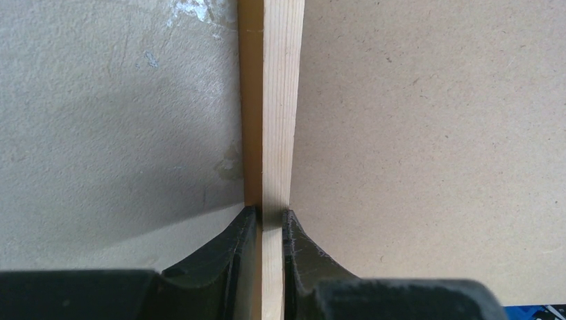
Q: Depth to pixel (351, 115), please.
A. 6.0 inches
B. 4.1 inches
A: A
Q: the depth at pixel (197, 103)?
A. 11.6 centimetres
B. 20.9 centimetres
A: A
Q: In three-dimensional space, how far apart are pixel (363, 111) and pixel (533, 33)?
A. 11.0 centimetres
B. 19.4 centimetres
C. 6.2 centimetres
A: A
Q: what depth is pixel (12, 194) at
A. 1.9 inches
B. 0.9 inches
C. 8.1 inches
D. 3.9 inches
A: D
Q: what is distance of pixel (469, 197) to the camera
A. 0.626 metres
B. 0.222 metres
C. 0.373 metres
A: B
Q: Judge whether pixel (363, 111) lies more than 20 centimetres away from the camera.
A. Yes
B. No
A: B
